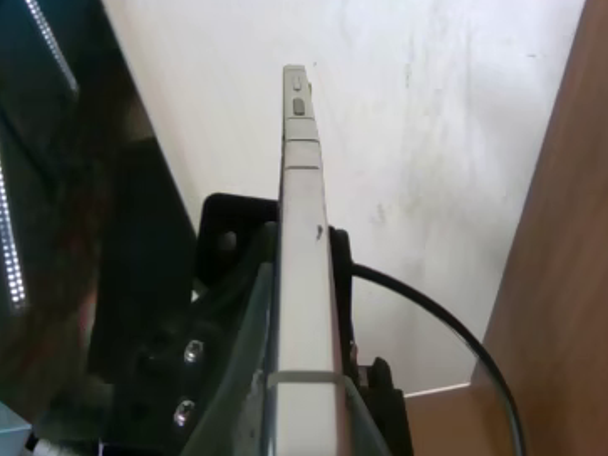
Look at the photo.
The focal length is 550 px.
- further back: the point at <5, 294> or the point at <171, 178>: the point at <5, 294>
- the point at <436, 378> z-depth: 99.9 cm
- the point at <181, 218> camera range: 59.6 cm
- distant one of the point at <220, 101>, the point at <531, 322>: the point at <531, 322>
